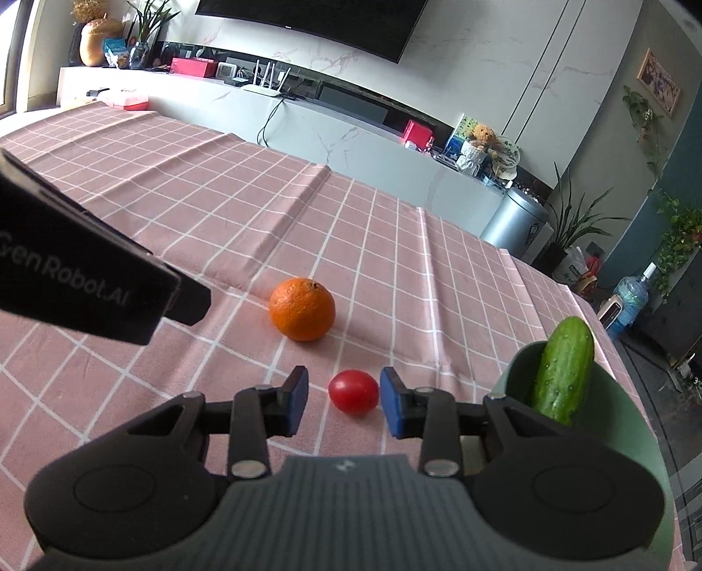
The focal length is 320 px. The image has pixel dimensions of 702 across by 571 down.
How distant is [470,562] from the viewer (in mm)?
31

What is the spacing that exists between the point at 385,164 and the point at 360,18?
2.679 ft

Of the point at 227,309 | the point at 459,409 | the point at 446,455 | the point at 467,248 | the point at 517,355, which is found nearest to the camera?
the point at 446,455

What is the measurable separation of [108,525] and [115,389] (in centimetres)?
14.3

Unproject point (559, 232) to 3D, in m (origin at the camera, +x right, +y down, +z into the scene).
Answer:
(1.338, -0.398, 1.722)

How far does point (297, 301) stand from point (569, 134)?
211.9 centimetres

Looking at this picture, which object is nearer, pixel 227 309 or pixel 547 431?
pixel 547 431

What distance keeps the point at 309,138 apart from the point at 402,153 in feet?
1.55

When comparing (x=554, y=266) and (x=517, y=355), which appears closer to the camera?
(x=517, y=355)

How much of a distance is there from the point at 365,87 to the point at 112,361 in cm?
183.9

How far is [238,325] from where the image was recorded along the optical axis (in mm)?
213

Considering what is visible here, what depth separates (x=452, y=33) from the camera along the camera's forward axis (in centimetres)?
125.9

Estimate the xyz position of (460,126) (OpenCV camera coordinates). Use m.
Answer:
(0.640, -0.946, 1.588)

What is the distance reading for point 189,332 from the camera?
19.2cm

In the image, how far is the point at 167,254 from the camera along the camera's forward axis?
23.2cm

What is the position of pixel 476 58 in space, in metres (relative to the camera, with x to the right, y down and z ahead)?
(0.705, -1.279, 1.328)

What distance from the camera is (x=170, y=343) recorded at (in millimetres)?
181

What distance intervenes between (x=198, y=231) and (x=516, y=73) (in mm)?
1916

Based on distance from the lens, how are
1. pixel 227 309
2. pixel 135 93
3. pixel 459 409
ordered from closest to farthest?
1. pixel 459 409
2. pixel 227 309
3. pixel 135 93

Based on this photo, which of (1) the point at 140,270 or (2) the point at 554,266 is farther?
(2) the point at 554,266

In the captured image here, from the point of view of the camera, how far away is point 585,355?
15.2 centimetres

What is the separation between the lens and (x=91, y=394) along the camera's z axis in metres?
0.13

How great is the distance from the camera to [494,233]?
1.51 meters
